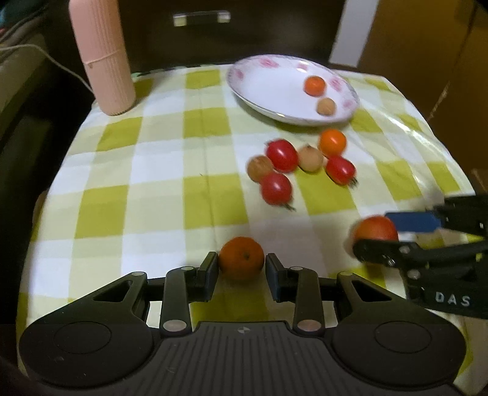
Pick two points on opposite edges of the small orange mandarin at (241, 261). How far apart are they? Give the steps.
Physical size ≈ 2.9 cm
Edge pixels: (239, 236), (244, 281)
Size in the image = sqrt((244 - 239)^2 + (281 - 236)^2) = 45 px
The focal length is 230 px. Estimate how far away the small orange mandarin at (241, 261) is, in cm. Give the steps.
Distance from the camera = focal length * physical size / size in the image = 230 * 2.9 / 45 = 14.8 cm
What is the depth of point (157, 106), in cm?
28.0
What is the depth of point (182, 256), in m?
0.176
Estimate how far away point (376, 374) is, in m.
0.037
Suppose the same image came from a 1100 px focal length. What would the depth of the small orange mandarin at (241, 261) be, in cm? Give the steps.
Distance from the camera = focal length * physical size / size in the image = 1100 * 2.9 / 45 = 70.9 cm
